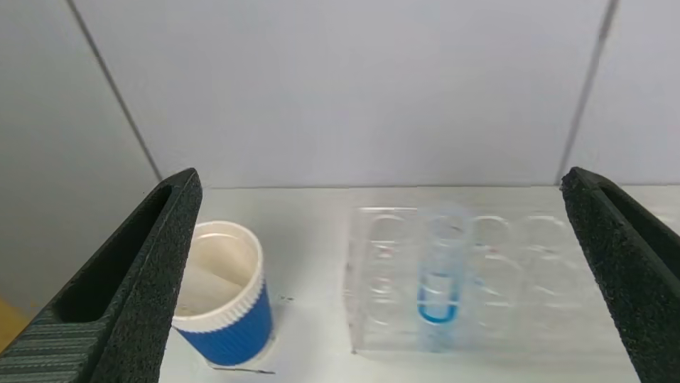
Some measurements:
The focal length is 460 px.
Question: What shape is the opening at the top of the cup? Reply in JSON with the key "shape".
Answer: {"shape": "round"}

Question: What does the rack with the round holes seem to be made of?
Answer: It seems to be made of clear plastic.

Question: Need depth of the blue tube at (x=439, y=284) from the camera. (in centimeters) Reply in plain English.
Answer: 34.0 centimetres.

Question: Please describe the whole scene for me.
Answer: Two dark gripper fingers reach in from the sides over a white surface with pale panels behind it. A blue and white cup stands on the left, partly hidden by a finger. Nearer the middle and right is a clear rack with round holes, holding a see-through tube with some blue in it.

